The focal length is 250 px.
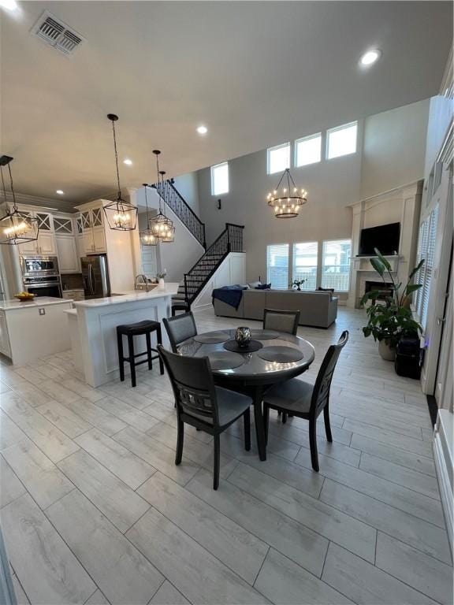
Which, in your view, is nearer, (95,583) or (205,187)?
(95,583)

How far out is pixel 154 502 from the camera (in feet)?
5.29

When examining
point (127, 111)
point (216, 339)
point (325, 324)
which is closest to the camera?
point (216, 339)

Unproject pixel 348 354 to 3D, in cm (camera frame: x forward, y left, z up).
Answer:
(399, -196, -83)

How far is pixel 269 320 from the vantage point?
9.63ft

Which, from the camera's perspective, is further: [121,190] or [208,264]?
[208,264]

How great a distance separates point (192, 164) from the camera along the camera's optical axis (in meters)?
4.64

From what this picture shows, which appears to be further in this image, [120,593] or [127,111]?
[127,111]

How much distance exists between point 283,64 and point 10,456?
423 cm

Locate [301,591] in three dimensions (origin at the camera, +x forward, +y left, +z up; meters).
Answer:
(1.16, -0.35, -1.35)

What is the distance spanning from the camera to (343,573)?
4.01ft

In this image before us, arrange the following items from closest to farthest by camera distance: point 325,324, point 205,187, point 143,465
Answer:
point 143,465, point 325,324, point 205,187

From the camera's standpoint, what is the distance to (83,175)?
4.93 m

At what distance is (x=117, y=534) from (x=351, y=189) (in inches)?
365

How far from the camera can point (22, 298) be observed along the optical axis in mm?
4227

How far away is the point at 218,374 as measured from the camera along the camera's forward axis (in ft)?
5.73

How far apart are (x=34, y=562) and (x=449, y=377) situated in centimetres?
295

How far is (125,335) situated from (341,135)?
8792mm

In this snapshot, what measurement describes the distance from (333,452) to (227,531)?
102 cm

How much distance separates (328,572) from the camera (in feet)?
4.02

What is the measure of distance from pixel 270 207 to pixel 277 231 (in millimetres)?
959

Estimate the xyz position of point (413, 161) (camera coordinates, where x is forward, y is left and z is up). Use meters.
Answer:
(6.16, -4.63, 3.50)

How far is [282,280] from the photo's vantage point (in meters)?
9.46
